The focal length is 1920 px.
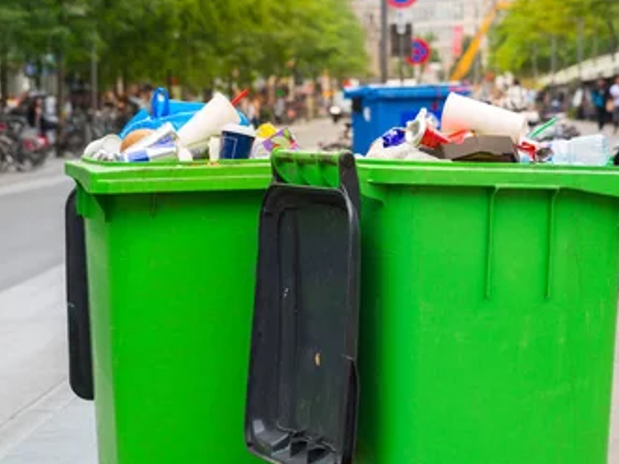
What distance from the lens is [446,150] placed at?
4.38 m

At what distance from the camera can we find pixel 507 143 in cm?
438

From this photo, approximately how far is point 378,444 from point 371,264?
41 cm

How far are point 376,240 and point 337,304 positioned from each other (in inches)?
6.6

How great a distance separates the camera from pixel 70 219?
5.53 metres

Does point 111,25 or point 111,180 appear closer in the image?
point 111,180

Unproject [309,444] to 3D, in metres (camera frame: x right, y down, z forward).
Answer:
(0.00, 0.49, 4.47)

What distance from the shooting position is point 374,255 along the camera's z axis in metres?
4.33

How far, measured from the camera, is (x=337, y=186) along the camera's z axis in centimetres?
428

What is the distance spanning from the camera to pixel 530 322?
423 centimetres

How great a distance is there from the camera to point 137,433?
16.1ft

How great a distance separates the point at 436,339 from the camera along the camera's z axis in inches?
166

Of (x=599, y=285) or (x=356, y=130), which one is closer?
(x=599, y=285)

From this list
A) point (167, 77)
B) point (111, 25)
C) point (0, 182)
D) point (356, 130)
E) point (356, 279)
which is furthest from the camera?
point (167, 77)

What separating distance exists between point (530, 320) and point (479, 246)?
0.20 m

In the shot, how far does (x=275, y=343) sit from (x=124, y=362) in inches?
18.5

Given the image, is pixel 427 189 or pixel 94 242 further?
pixel 94 242

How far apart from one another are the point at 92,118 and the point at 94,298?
41.7 m

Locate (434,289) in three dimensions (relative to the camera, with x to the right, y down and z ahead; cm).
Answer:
(28, 13, 422)

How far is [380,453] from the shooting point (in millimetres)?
4329

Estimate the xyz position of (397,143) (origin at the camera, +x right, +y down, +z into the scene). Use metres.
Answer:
(0.23, -0.23, 4.92)

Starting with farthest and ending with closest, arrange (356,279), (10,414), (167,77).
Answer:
(167,77) > (10,414) > (356,279)

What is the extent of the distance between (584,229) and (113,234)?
1.24m
